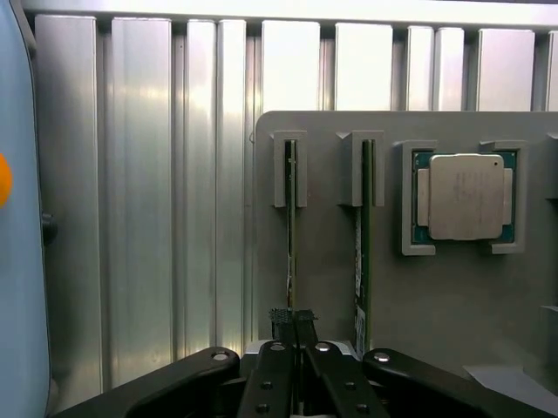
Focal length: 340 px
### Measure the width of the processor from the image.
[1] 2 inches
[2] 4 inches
1

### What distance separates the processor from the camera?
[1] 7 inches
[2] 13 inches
1

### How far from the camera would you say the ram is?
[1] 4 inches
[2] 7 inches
2

